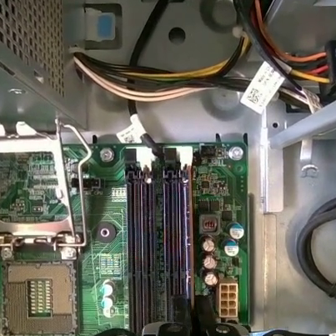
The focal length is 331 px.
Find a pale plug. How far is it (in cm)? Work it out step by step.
Position in the image: (223, 298)
Edge pixels: (217, 299), (238, 299)
Span in the image = 238 - 217 = 21 px
True span ≈ 1.1 cm
Distance = focal length * true span / span in the image = 331 * 1.1 / 21 = 17.3 cm
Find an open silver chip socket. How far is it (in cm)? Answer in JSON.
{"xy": [28, 227], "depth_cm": 17.8}
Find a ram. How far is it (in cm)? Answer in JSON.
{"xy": [186, 242], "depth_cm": 17.2}
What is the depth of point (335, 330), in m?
0.202
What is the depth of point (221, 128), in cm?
19.4
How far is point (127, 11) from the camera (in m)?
0.192
